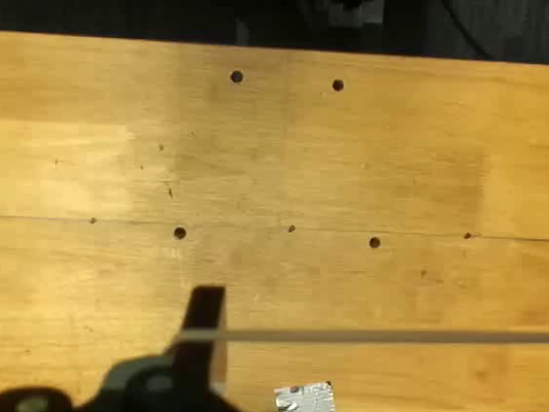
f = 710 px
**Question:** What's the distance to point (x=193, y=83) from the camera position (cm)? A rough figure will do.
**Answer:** Roughly 54 centimetres.

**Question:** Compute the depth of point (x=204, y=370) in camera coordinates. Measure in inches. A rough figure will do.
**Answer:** Roughly 5 inches.

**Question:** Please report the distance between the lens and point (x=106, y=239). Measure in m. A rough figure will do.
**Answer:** Roughly 0.57 metres.

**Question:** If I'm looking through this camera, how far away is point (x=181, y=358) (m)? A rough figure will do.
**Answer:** Roughly 0.13 metres.

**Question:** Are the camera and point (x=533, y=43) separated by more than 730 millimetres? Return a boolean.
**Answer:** True

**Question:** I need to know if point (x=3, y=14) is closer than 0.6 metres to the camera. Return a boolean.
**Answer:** False

